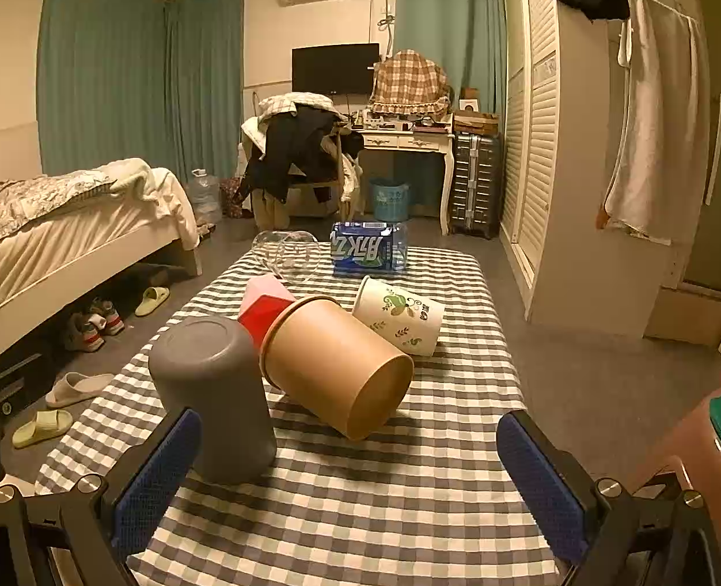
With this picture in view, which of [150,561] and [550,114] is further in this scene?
[550,114]

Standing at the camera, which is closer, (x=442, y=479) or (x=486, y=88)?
(x=442, y=479)

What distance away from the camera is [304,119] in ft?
5.224

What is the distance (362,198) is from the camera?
2749 millimetres

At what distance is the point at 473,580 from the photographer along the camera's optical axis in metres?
0.144

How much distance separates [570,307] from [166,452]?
149.8 cm

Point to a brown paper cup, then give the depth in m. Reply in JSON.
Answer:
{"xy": [338, 367], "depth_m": 0.225}

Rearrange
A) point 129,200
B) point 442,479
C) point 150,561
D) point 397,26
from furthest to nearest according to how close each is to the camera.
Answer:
point 397,26
point 129,200
point 442,479
point 150,561

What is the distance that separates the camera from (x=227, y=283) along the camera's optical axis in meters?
0.482

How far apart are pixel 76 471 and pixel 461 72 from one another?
2.899 meters

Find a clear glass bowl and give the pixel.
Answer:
(289, 257)

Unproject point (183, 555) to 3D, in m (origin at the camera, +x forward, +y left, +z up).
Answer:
(0.150, 0.105, -0.157)

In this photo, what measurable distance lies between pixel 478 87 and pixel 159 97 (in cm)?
298.3

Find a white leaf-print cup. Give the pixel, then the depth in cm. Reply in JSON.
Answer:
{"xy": [400, 315], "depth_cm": 31.4}

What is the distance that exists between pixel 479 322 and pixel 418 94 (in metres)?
2.411

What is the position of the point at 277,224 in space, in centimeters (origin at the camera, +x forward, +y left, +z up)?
(213.4, 51.3, 42.7)

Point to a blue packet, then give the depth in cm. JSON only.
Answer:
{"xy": [368, 254], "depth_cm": 49.8}

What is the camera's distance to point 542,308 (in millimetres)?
1312

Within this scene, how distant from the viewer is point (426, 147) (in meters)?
2.173

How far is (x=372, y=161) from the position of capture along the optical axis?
269.4cm

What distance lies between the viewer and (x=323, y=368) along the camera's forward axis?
229 millimetres
